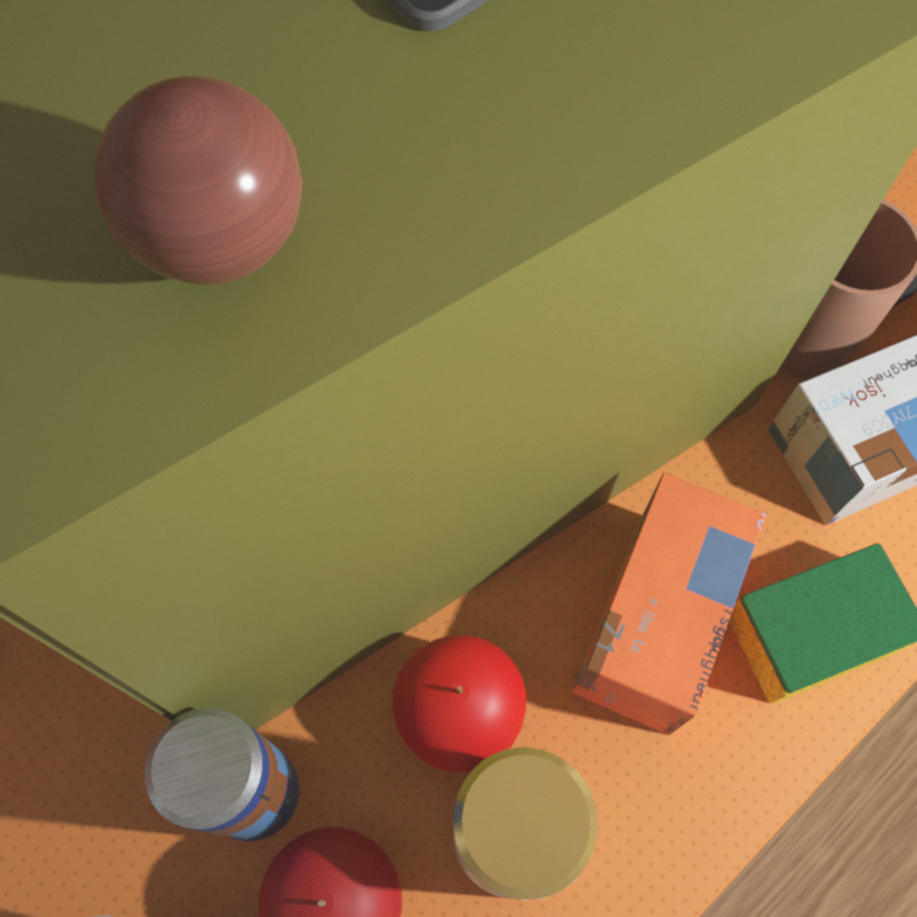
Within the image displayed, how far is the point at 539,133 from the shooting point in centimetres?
34.1

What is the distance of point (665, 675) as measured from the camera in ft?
1.81

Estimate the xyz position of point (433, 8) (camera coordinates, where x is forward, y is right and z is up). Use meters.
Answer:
(0.350, -0.008, 0.149)

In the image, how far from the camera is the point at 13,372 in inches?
12.13

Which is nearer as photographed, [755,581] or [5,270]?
[5,270]

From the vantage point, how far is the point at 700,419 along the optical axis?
2.074 ft

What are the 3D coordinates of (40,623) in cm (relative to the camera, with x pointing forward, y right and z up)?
(33.0, -13.0, -5.1)

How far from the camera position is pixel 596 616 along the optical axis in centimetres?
64.0

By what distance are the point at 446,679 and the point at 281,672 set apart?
0.09 meters

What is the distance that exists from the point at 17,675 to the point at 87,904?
0.14m

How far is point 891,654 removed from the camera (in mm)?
619

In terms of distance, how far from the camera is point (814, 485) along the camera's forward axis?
2.147 feet

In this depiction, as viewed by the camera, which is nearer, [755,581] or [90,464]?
[90,464]

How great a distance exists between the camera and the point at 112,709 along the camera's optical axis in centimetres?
61.8

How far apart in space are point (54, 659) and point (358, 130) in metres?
0.42

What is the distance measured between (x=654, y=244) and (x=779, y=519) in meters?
0.34

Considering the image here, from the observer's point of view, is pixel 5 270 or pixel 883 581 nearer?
pixel 5 270
